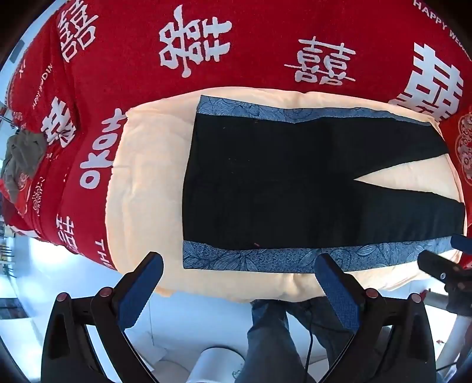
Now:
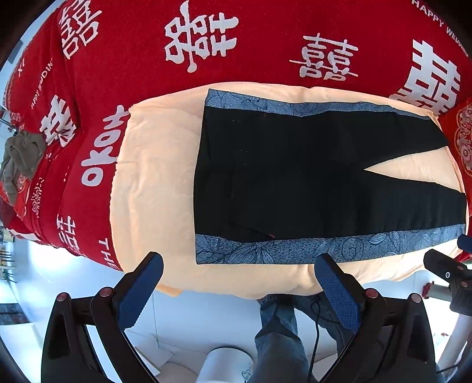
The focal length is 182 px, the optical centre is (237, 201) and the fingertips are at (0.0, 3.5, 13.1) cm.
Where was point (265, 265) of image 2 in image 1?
[249, 273]
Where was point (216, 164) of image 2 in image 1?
[205, 171]
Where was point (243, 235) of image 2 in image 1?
[228, 243]
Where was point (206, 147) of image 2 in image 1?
[195, 154]
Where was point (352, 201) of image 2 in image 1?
[342, 211]
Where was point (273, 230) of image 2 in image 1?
[258, 239]
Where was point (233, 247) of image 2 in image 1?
[218, 254]
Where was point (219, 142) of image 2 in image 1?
[209, 150]
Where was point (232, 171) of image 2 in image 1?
[220, 179]
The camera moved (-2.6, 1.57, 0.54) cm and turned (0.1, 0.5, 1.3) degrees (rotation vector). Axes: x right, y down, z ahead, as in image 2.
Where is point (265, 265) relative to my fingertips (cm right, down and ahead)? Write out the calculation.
Match in image 1: (249, 273)
Lens distortion: small
With the camera's turn undone = (249, 273) rotated by (-0.1, -0.5, -1.3) degrees = (249, 273)
Parallax in x = 249 - 265 = -16 px
Pixels from centre = 249 - 237 = 12 px
Depth = (focal length * move right - pixels from centre * move ahead) / parallax = (182 * (-2.6) - 12 * 0.54) / (-16) = (-473.2 - 6.48) / (-16) = -479.68 / (-16) = 30.0 cm
Right of the camera: about 4.8 cm
Down from the camera: about 11.2 cm
Offset = (right, down, depth) - fingertips = (4.8, 11.2, 30.0) - (0.0, 3.5, 13.1) = (4.8, 7.7, 16.9) cm
Is that point where the fingertips would close? no
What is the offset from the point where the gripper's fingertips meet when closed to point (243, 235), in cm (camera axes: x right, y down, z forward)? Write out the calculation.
Match in image 1: (228, 243)
Lens distortion: small
With the camera's turn undone = (228, 243) rotated by (-0.1, -0.5, -1.3) degrees = (227, 244)
Parallax in x = 227 - 243 = -16 px
Pixels from centre = 227 - 237 = -10 px
Depth = (focal length * move right - pixels from centre * move ahead) / parallax = (182 * (-2.6) - (-10) * 0.54) / (-16) = (-473.2 - (-5.4)) / (-16) = -467.8 / (-16) = 29.2 cm
Right of the camera: about 0.9 cm
Down from the camera: about 5.6 cm
Offset = (right, down, depth) - fingertips = (0.9, 5.6, 29.2) - (0.0, 3.5, 13.1) = (0.9, 2.1, 16.1) cm
Is that point where the fingertips would close? no
